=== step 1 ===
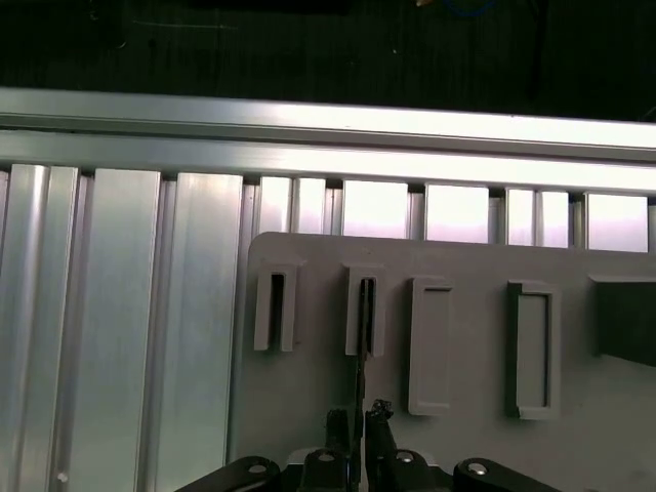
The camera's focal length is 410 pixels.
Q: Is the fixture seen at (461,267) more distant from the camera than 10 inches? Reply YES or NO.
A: NO
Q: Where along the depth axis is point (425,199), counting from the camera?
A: The camera is 7.7 inches from point (425,199).
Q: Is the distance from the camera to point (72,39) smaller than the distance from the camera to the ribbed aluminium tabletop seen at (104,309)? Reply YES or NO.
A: NO
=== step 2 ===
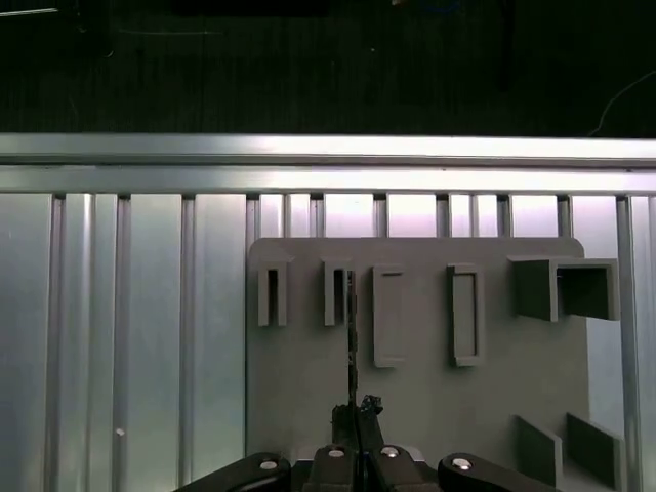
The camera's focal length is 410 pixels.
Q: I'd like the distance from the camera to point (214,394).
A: It's 9.6 inches away.
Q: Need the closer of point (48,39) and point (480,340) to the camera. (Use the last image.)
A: Point (480,340) is the nearer one.
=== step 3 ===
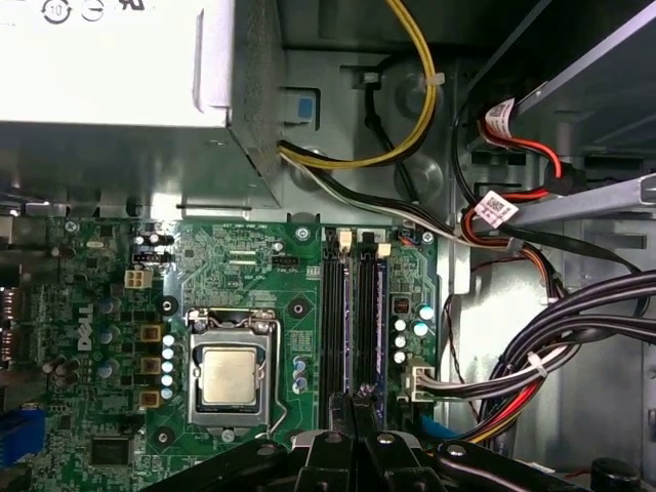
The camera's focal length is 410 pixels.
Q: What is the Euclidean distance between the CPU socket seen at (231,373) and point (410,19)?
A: My estimate is 7.7 inches.
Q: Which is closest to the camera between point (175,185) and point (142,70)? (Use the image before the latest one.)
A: The closer one is point (175,185).
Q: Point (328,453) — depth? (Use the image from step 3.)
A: 3.7 inches or so.
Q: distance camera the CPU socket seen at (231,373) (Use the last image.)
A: About 8.9 inches.
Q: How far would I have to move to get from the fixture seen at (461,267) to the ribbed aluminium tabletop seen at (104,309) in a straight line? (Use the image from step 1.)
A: 6.6 inches or so.
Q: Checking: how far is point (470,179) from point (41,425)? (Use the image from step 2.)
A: approx 11.9 inches
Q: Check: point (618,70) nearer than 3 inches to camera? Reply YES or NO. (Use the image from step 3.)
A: NO
